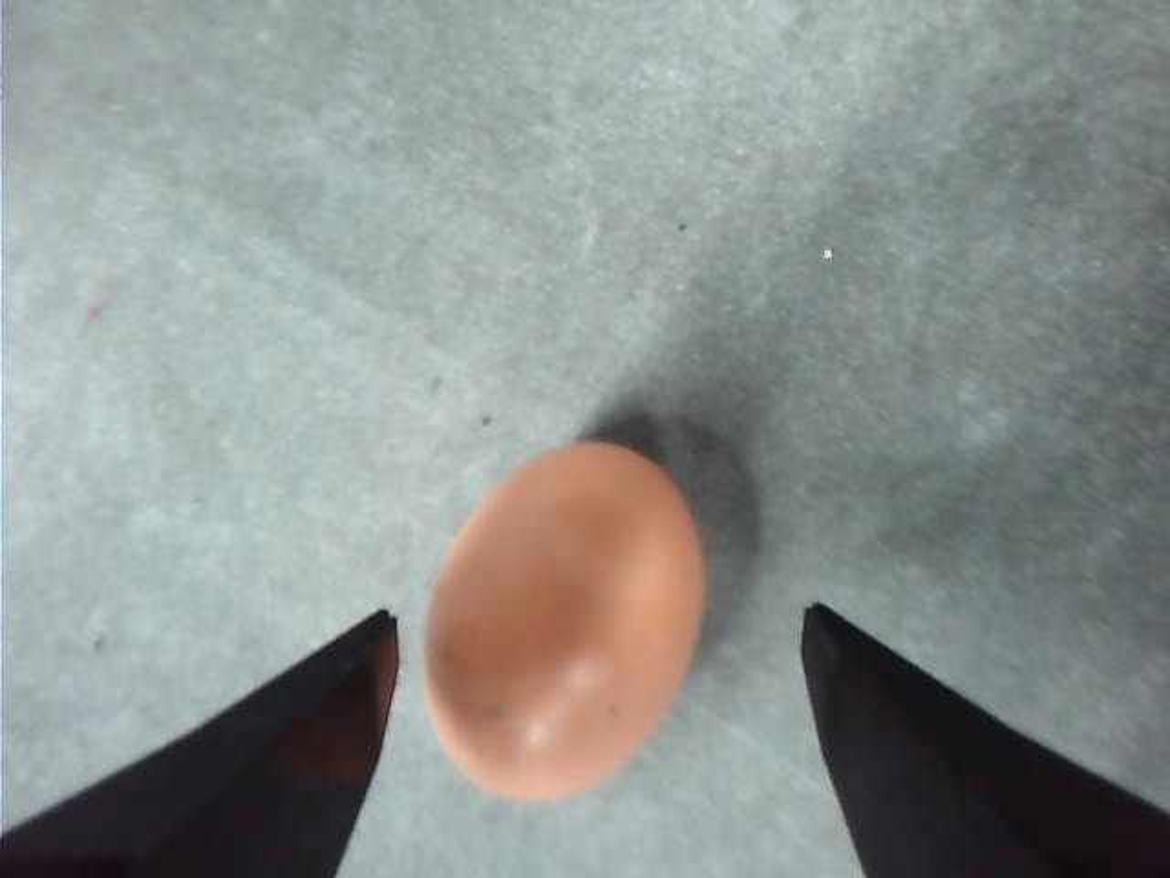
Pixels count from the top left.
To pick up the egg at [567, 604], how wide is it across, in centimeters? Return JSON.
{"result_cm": 4.1}
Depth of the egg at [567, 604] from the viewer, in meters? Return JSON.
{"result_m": 0.116}
